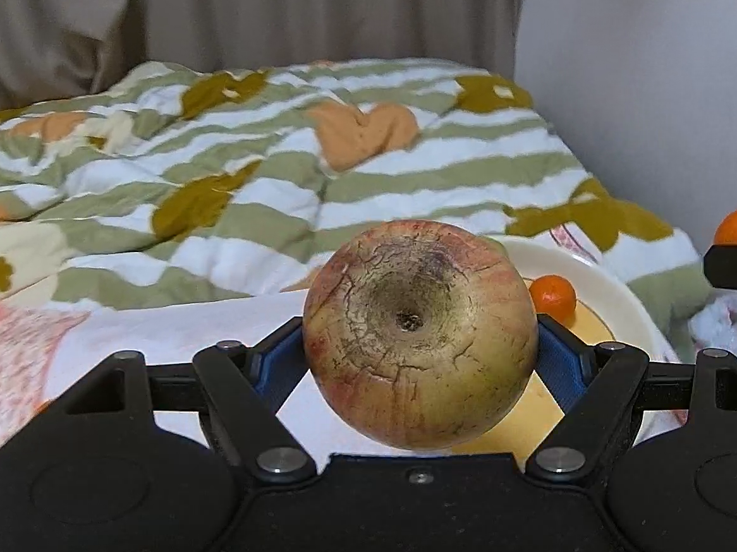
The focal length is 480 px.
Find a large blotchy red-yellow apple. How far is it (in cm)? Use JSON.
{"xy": [420, 323], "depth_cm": 11.8}
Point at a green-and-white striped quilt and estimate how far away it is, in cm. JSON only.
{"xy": [177, 186], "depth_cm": 75.2}
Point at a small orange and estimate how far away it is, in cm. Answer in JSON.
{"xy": [553, 294], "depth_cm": 32.4}
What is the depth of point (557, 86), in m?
1.164
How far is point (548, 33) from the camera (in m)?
1.148
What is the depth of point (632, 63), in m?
0.877
